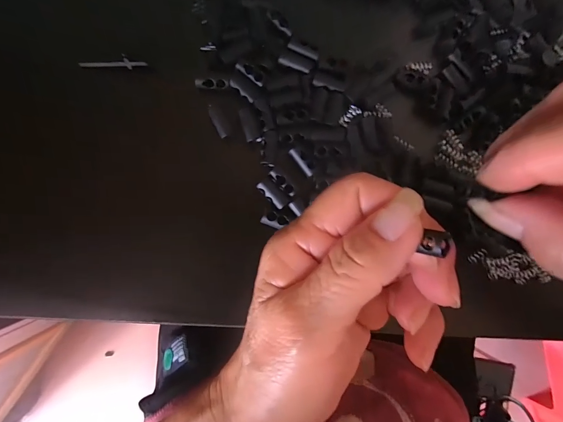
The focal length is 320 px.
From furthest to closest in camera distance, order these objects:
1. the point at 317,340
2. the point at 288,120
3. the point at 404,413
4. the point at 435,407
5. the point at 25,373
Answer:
the point at 25,373, the point at 435,407, the point at 404,413, the point at 288,120, the point at 317,340

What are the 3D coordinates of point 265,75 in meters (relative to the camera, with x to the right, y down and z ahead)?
(-0.008, -0.074, 0.175)

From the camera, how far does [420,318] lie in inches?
5.30

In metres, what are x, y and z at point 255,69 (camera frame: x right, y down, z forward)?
(-0.014, -0.077, 0.174)

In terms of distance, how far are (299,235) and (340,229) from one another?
0.017m

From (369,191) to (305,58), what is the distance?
3.71 inches

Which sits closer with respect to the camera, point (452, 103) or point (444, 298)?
point (444, 298)

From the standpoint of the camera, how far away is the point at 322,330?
0.107 metres

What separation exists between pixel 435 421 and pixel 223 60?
1.069 ft

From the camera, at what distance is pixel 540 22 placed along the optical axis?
0.185 metres

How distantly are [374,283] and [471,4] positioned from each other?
18.4cm

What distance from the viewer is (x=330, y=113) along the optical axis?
17.7 cm

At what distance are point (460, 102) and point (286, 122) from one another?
10.1cm

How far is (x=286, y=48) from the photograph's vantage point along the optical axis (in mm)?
177

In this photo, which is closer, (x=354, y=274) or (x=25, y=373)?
(x=354, y=274)

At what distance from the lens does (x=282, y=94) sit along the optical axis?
0.576 ft

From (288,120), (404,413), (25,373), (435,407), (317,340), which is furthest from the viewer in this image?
(25,373)

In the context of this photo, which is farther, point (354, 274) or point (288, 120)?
point (288, 120)

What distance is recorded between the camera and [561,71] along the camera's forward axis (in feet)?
0.607

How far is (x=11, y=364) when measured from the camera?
0.616m

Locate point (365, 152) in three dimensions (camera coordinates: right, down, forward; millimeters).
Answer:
(46, -32, 178)

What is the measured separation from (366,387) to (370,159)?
0.200 m

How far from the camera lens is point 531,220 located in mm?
112
